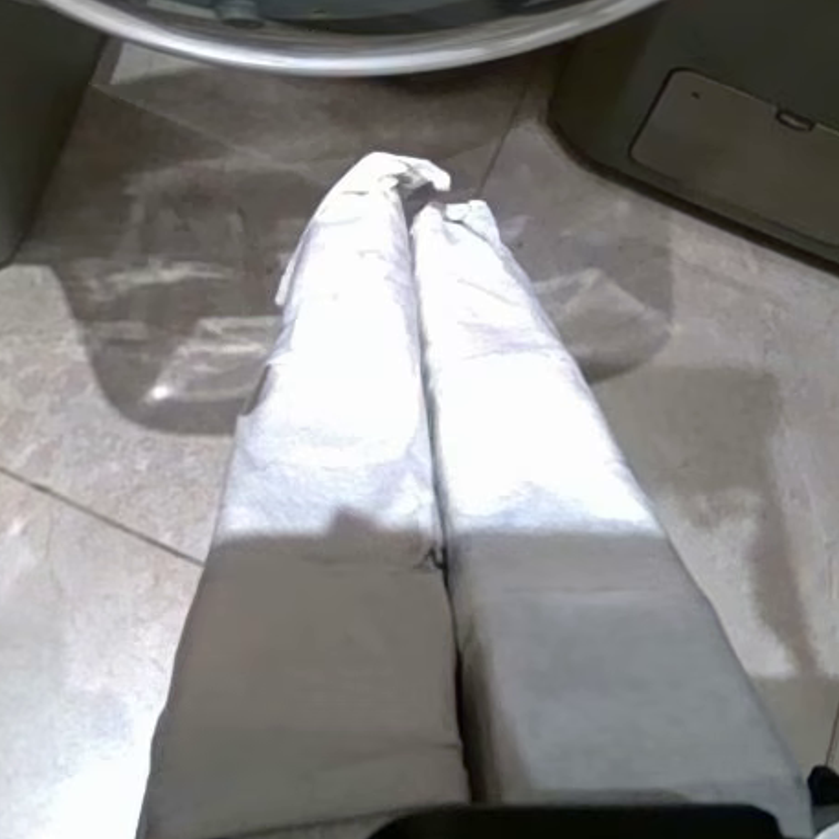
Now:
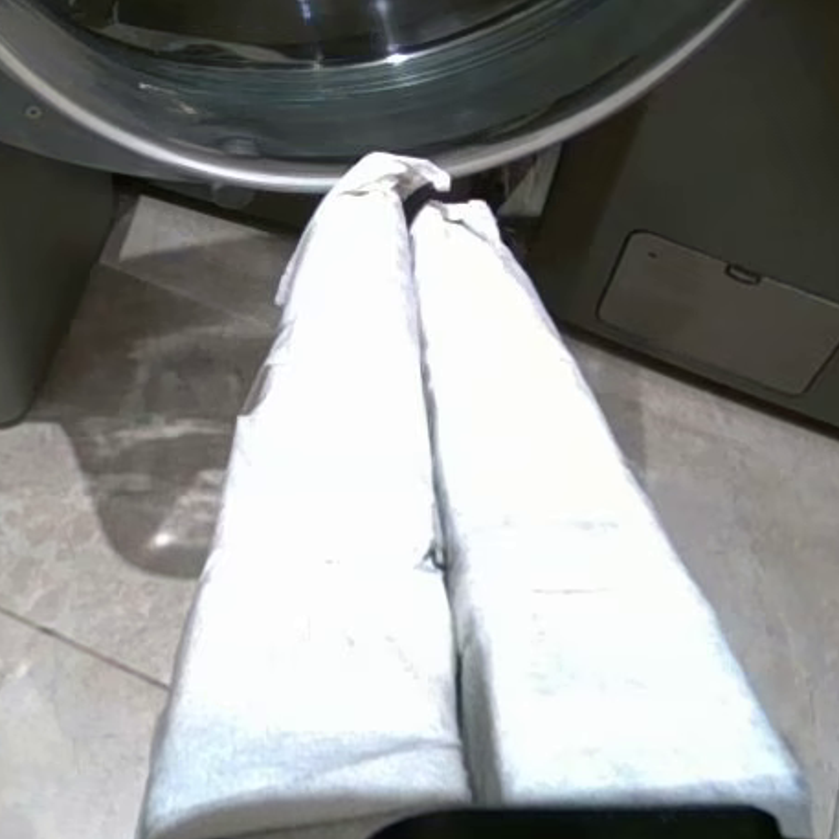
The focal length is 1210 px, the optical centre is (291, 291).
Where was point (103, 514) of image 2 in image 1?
[97, 365]
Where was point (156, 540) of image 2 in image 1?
[154, 393]
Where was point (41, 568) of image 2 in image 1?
[33, 421]
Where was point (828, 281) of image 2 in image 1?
out of view
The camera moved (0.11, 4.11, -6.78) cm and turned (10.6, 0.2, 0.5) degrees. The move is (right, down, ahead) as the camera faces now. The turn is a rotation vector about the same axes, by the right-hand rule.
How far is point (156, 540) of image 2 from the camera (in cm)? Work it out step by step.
Same point in image 1: (154, 393)
Lens distortion: small
With the camera's turn undone = (154, 393) rotated by (-10.6, -0.2, -0.5) degrees = (147, 626)
Parallax in y = 626 - 540 = 86 px
Pixels from centre = 626 - 291 = 335 px
Depth = (focal length * move down - pixels from centre * move ahead) / parallax = (1210 * 4.11 - 335 * (-6.78)) / 86 = (4973.1 - (-2271.3)) / 86 = 7244.4 / 86 = 84.2 cm
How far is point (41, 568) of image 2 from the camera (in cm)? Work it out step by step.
Same point in image 1: (33, 421)
Lens distortion: small
With the camera's turn undone = (33, 421) rotated by (-10.6, -0.2, -0.5) degrees = (21, 657)
Parallax in y = 657 - 568 = 89 px
Pixels from centre = 657 - 291 = 366 px
Depth = (focal length * move down - pixels from centre * move ahead) / parallax = (1210 * 4.11 - 366 * (-6.78)) / 89 = (4973.1 - (-2481.48)) / 89 = 7454.58 / 89 = 83.8 cm
